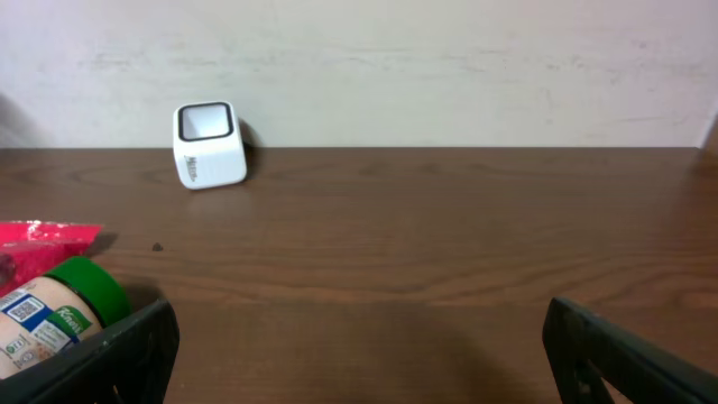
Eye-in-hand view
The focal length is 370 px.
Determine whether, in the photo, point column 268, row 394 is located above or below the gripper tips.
below
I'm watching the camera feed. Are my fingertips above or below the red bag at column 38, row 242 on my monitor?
below
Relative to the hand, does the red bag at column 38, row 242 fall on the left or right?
left
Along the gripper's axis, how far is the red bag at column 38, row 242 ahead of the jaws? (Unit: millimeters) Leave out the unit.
219
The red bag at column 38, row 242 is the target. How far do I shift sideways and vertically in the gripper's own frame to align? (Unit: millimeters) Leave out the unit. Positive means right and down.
(-301, 107)
